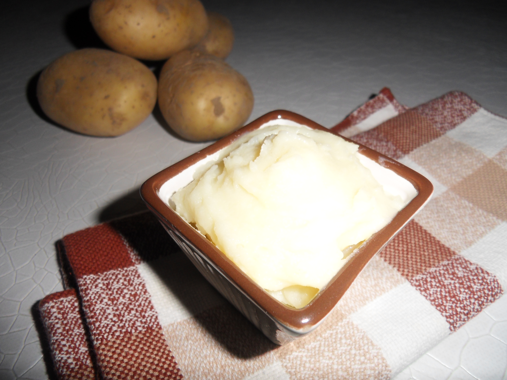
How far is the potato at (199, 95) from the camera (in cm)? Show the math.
Opposite edges: (157, 96), (253, 96)
Physical span: about 7.3 cm
Span in pixels = 253 - 157 = 96 px
Focal length: about 350 px
Depth = focal length * physical span / span in pixels = 350 * 7.3 / 96 = 26.6 cm
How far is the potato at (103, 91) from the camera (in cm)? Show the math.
Opposite edges: (36, 91), (157, 91)
Physical span: about 9.2 cm
Span in pixels = 157 - 36 = 121 px
Depth = focal length * physical span / span in pixels = 350 * 9.2 / 121 = 26.6 cm
